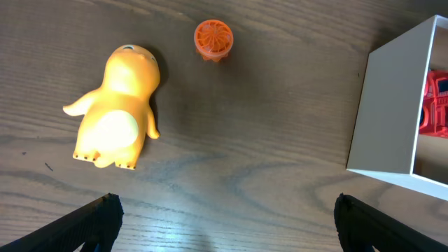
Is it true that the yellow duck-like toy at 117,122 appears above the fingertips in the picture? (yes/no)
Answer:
Yes.
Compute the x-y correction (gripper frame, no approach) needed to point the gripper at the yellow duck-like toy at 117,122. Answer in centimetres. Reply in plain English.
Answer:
The in-plane displacement from the gripper axis to the yellow duck-like toy at 117,122 amounts to 11.0 cm to the left and 2.5 cm down.
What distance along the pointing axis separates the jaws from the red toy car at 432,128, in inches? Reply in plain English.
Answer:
To be level with the red toy car at 432,128, the gripper must still advance 8.0 in.
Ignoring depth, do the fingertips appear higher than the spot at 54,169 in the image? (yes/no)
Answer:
No.
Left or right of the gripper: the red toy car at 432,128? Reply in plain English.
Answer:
In this image, the red toy car at 432,128 sits on the gripper's right.
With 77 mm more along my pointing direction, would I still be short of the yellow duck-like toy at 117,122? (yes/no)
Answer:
yes
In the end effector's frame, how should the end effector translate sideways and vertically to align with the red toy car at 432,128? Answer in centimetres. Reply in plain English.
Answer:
To line the gripper up with the red toy car at 432,128 in its own frame, it should move 28.1 cm to the right and 6.4 cm down.
